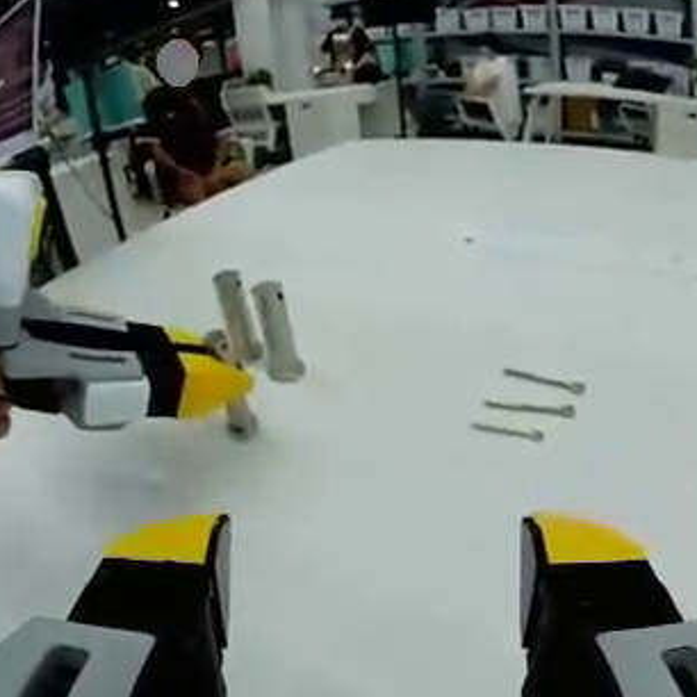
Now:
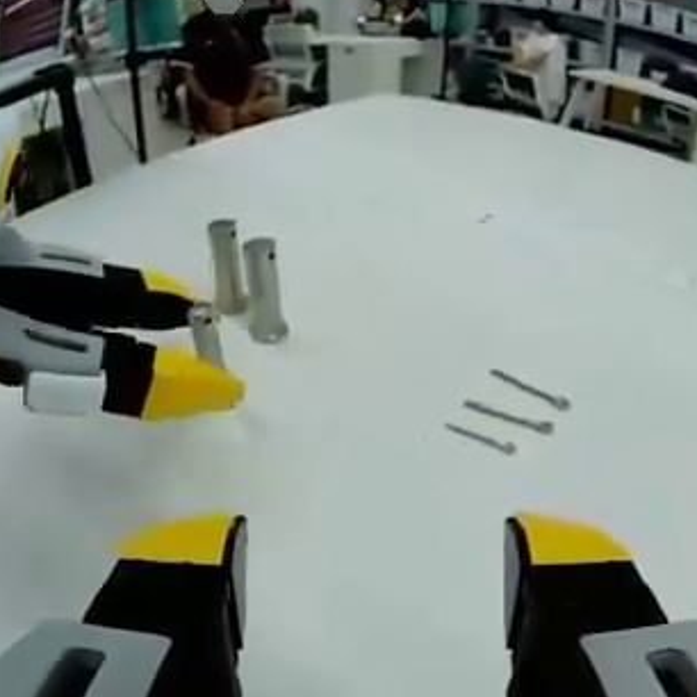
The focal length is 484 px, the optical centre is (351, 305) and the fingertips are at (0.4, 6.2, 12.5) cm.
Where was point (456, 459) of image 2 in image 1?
[479, 454]
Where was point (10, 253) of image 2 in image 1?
[37, 311]
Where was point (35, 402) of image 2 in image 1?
[88, 414]
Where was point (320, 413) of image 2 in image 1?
[346, 434]
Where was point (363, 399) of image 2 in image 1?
[386, 416]
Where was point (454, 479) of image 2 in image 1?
[476, 475]
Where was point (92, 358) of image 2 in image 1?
[133, 367]
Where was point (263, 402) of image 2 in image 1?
[290, 432]
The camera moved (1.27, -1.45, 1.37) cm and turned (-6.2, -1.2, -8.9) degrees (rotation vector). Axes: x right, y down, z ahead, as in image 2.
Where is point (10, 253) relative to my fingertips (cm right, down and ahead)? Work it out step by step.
Same point in image 1: (37, 311)
Lens distortion: too large to triangulate
Depth: about 18.0 cm
Right of the camera: about -15.6 cm
Down from the camera: about -2.3 cm
From the fingertips = (right, down, depth) - fingertips = (-15.6, -2.3, 18.0) - (0.4, 6.2, 12.5) = (-16.0, -8.5, 5.5) cm
Between the fingers? no
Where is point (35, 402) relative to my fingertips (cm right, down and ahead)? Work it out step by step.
Same point in image 1: (88, 414)
Lens distortion: too large to triangulate
Depth: about 14.7 cm
Right of the camera: about -11.6 cm
Down from the camera: about 3.6 cm
From the fingertips = (right, down, depth) - fingertips = (-11.6, 3.6, 14.7) - (0.4, 6.2, 12.5) = (-12.0, -2.6, 2.2) cm
Between the fingers? no
